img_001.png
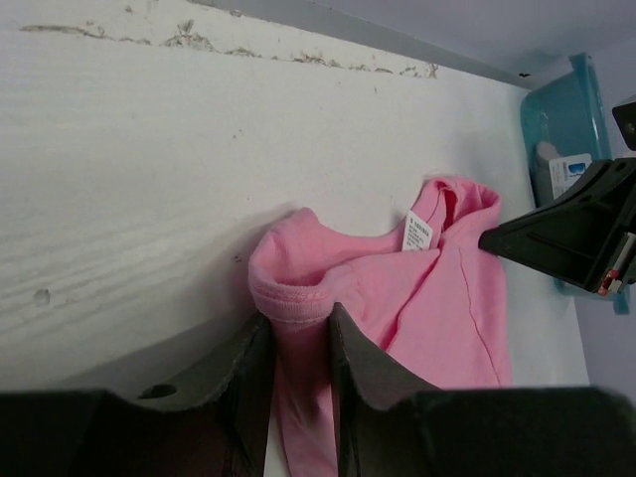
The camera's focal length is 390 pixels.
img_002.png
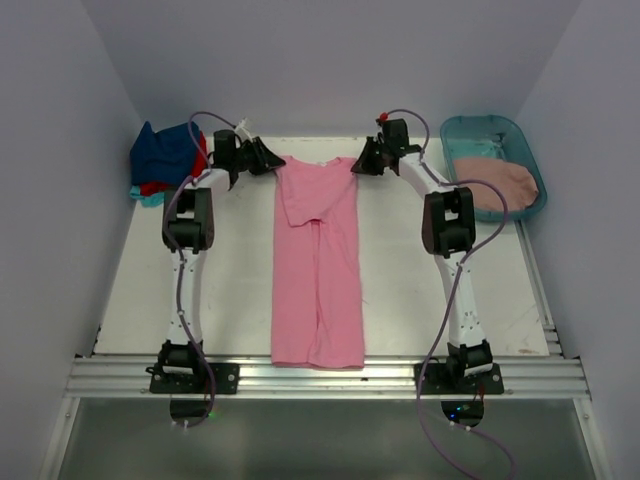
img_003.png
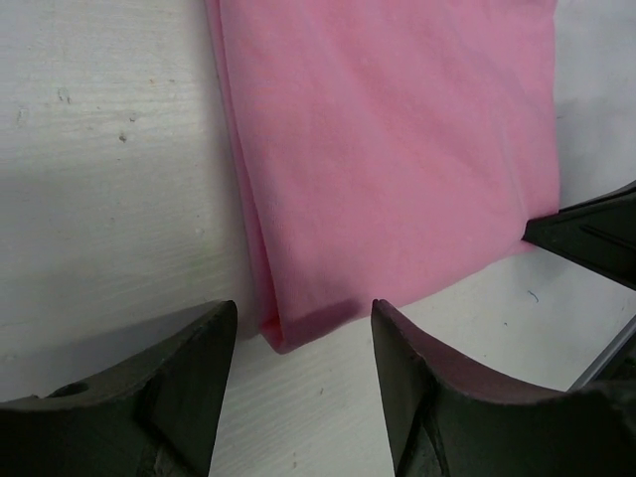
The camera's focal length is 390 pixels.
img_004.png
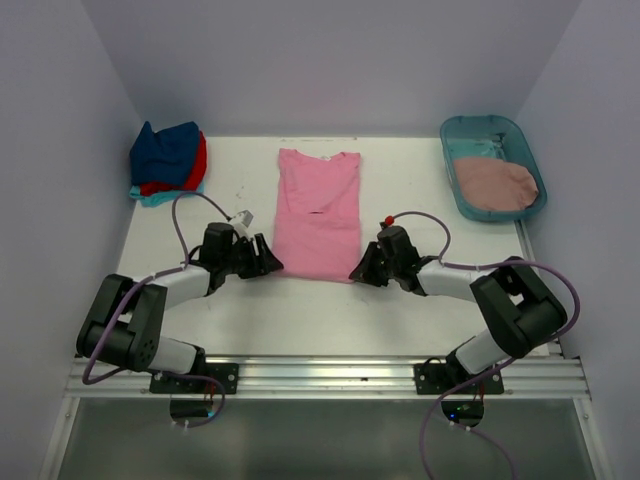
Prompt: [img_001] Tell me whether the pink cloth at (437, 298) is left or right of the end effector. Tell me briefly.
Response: With respect to the fingers, the pink cloth at (437, 298) is located on the right.

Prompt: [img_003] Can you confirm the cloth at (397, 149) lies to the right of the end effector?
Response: yes

